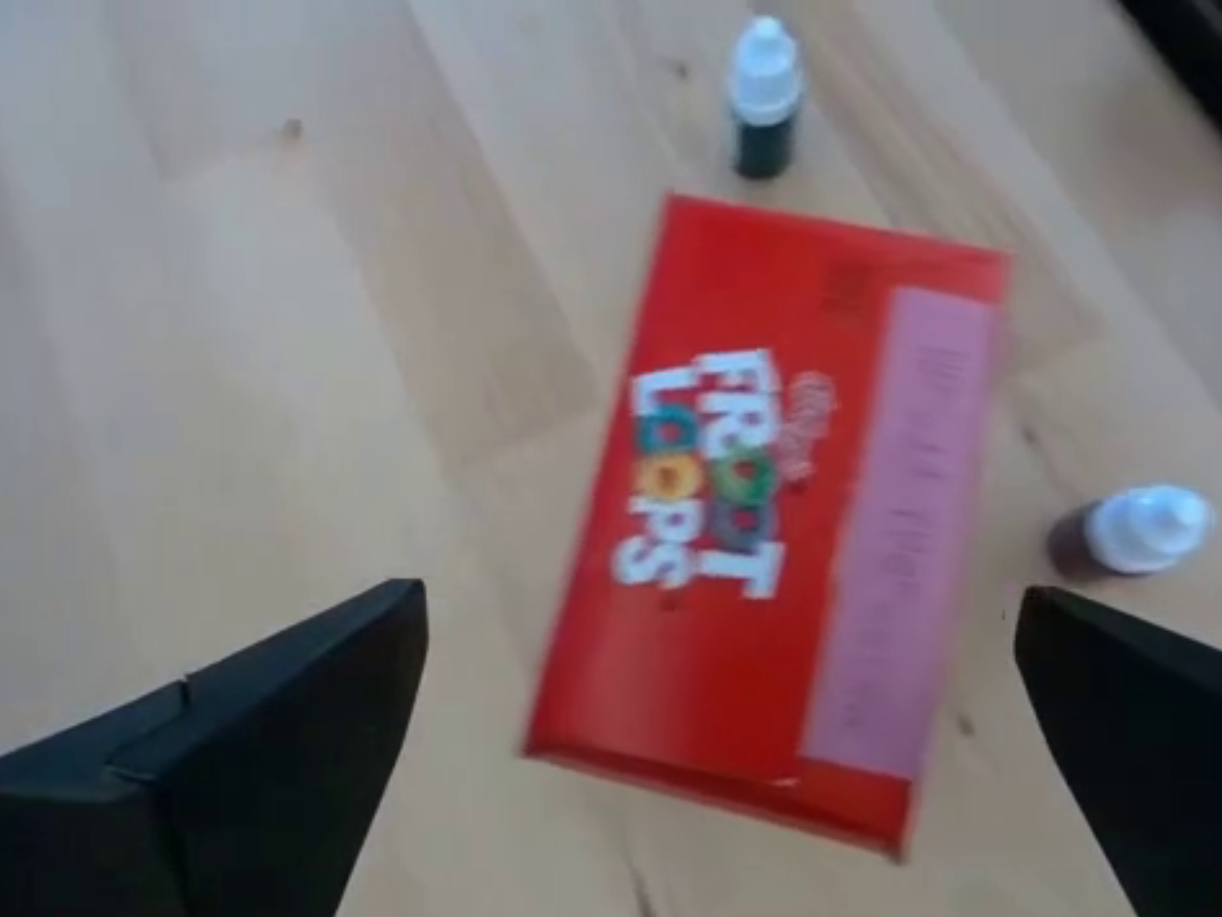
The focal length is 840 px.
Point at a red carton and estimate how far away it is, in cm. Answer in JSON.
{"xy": [745, 662], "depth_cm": 8.8}
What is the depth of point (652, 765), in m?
0.088
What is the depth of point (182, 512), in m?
0.232
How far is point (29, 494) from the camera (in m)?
0.238
